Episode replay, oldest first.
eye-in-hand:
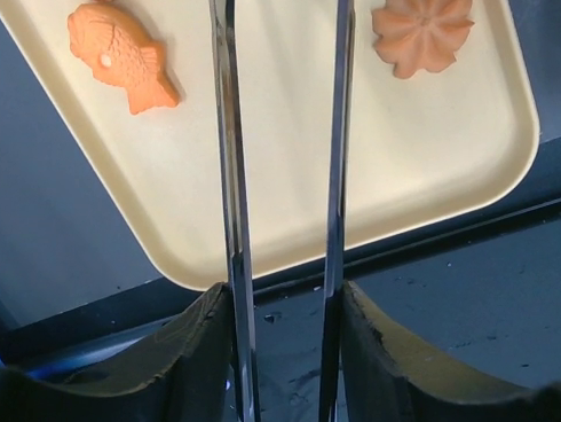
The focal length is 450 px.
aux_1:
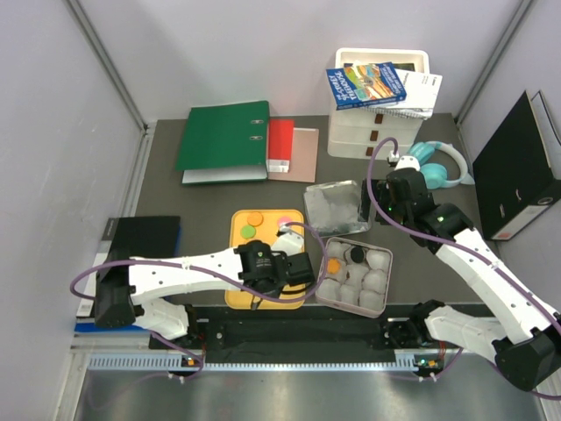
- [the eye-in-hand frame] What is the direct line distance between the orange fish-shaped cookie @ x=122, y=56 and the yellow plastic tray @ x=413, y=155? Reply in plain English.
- Approximately 15.2 centimeters.
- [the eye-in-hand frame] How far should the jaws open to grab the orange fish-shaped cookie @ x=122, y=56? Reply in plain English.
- Probably around 3.4 centimeters.
